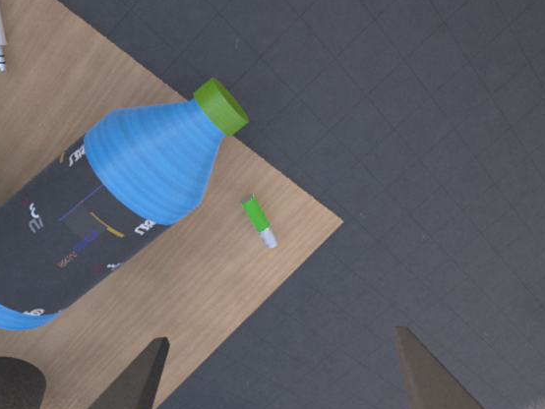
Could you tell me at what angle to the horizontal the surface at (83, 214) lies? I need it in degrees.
15 degrees.
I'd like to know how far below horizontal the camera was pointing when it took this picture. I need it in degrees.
61 degrees.
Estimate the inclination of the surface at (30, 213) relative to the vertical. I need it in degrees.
47 degrees.
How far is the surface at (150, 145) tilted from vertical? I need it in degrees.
49 degrees.
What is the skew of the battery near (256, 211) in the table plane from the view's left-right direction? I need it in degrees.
65 degrees.
